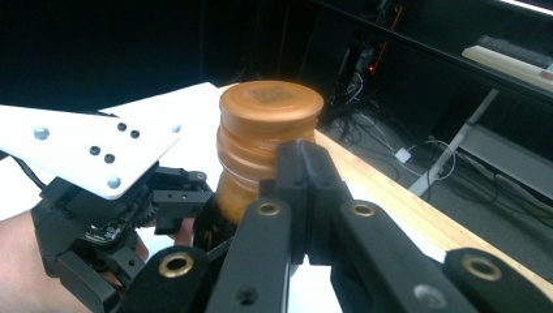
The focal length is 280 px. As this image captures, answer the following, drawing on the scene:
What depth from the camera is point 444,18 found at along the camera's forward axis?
1465 millimetres

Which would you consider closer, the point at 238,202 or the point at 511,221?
the point at 238,202

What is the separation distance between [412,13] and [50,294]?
1928mm

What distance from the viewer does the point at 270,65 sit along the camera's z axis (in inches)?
54.30

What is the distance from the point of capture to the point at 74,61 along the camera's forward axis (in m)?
0.927

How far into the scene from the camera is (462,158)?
1.698 m

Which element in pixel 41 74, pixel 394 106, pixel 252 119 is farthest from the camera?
pixel 394 106

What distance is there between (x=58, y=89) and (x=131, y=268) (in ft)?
3.468

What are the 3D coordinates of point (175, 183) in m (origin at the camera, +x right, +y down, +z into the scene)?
(-0.068, 0.019, 0.196)

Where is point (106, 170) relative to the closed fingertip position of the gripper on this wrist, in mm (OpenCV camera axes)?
(-79, 2, 7)

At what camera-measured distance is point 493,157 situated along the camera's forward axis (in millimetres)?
1358

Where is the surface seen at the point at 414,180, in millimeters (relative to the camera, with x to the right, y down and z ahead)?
(764, 130, 1519)

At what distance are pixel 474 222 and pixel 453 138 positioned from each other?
0.428 meters

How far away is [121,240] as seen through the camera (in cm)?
15.3

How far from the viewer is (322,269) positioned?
0.320 meters

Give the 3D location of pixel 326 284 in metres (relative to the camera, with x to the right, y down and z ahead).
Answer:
(0.059, 0.141, 0.307)

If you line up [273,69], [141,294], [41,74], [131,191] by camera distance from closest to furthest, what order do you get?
[141,294] < [131,191] < [41,74] < [273,69]

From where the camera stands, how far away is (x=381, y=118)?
1857 millimetres

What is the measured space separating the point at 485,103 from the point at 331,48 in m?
0.746

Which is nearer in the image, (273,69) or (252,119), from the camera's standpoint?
(252,119)

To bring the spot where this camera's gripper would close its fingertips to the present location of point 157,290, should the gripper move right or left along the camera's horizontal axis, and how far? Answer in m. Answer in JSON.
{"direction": "left", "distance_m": 0.030}

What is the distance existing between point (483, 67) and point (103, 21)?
47.20 inches

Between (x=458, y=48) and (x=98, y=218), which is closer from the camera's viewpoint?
(x=98, y=218)

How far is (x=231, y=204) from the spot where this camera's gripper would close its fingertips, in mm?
31

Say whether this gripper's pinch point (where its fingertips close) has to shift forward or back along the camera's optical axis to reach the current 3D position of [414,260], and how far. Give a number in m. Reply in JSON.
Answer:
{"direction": "back", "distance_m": 0.056}

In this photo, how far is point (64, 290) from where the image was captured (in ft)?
0.493

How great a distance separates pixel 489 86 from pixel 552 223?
4.017ft
